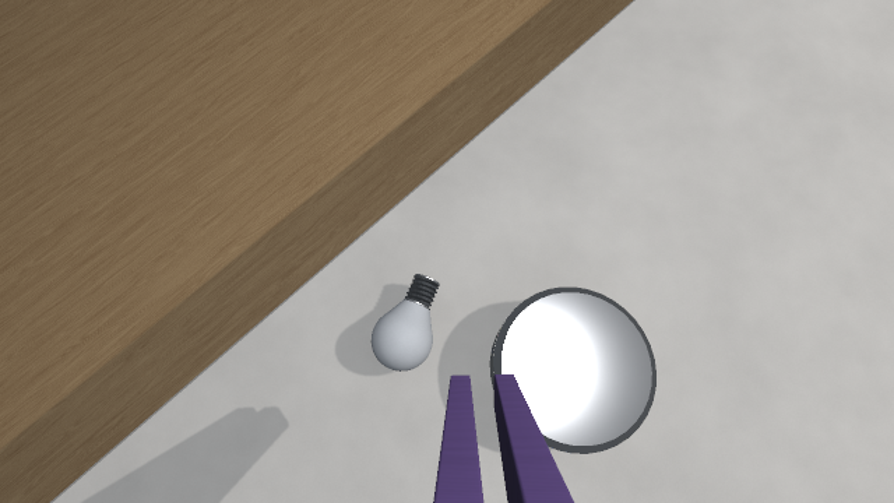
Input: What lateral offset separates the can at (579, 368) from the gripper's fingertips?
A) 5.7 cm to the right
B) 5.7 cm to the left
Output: A)
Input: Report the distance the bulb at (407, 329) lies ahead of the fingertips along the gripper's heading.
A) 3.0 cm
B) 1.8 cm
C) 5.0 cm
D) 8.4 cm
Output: D)
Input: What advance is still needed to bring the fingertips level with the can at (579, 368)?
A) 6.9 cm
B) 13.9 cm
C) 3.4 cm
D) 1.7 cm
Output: A)
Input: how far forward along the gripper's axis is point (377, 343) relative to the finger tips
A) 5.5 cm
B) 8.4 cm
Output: B)
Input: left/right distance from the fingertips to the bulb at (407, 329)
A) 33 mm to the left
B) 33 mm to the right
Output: A)
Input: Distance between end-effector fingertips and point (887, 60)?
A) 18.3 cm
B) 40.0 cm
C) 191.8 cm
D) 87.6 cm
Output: B)
